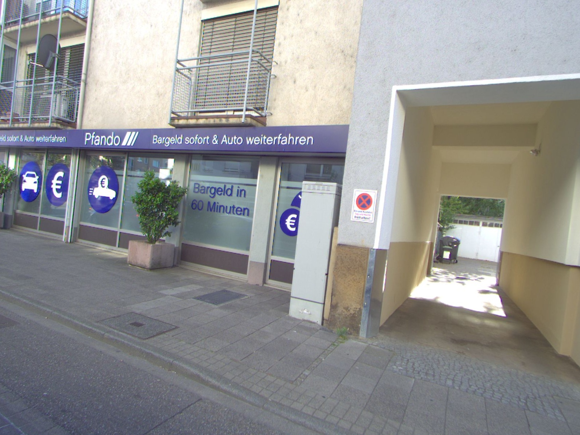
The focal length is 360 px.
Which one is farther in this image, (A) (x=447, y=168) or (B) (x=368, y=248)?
(A) (x=447, y=168)

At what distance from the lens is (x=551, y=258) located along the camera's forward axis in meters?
6.03

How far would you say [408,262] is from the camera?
7.38 meters

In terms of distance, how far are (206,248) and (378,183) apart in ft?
13.9

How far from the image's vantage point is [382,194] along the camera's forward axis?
15.2 feet

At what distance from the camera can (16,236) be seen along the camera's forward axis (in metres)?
9.49

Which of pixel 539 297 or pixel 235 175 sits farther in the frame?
pixel 235 175

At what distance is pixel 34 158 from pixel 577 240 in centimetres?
1374

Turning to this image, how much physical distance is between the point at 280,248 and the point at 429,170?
15.5 feet

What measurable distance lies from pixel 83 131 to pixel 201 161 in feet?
10.3

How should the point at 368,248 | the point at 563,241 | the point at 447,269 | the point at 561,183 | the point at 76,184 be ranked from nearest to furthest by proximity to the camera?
the point at 368,248, the point at 563,241, the point at 561,183, the point at 76,184, the point at 447,269

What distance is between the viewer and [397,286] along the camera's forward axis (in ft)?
20.7

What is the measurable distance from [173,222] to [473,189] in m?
11.0

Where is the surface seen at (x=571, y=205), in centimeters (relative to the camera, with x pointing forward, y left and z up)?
(530, -396, 16)

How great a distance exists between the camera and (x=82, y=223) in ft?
30.6

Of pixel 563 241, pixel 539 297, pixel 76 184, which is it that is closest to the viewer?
pixel 563 241

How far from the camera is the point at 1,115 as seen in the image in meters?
10.2

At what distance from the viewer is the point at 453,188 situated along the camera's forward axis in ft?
45.0

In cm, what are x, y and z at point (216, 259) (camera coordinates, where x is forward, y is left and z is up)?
(739, 154, -85)

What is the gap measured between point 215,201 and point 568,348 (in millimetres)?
6420

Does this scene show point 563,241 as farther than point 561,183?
No

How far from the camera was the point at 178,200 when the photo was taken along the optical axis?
722 cm

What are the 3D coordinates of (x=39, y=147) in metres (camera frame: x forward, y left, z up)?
(9.38, 6.79, 1.83)
